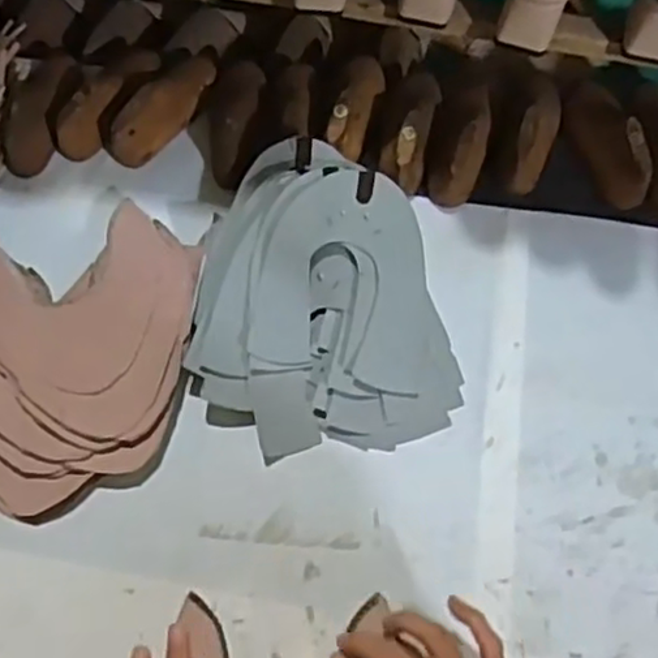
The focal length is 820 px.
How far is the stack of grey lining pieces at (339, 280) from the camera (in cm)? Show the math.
Edge pixels: (306, 136), (306, 450)
Physical span ≈ 25.3 cm
Span in the image = 450 − 136 = 314 px
Distance from the camera = focal length × physical span / span in the image = 820 × 25.3 / 314 = 66.1 cm
